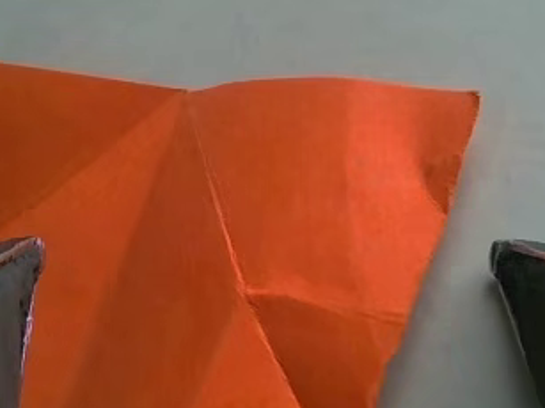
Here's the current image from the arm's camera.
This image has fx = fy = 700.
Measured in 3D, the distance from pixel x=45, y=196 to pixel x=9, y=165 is 0.013 m.
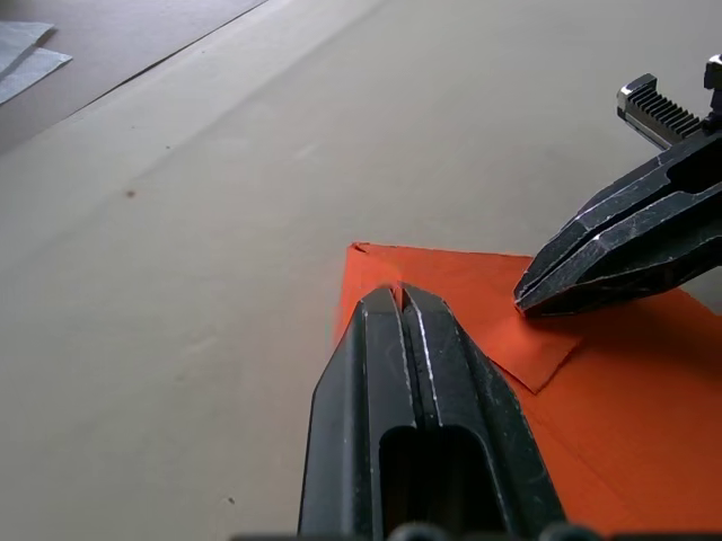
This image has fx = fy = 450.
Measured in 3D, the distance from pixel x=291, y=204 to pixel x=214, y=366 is 0.066 m.
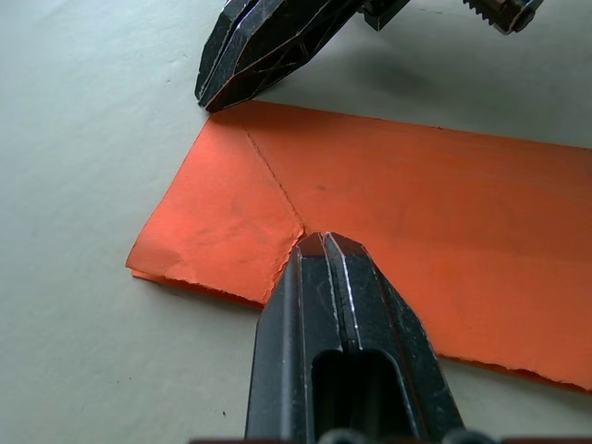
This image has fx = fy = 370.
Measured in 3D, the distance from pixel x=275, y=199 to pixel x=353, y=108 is 0.047 m.
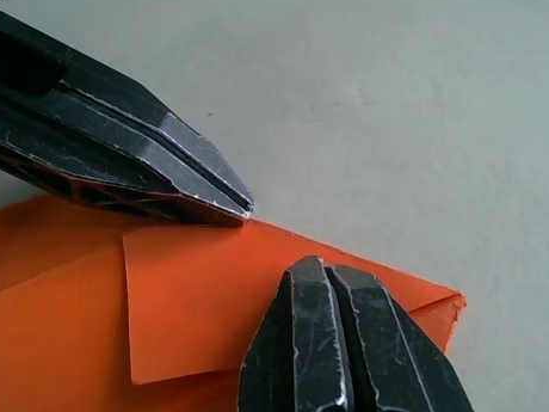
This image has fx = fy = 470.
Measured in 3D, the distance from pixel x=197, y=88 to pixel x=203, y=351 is 0.091 m.
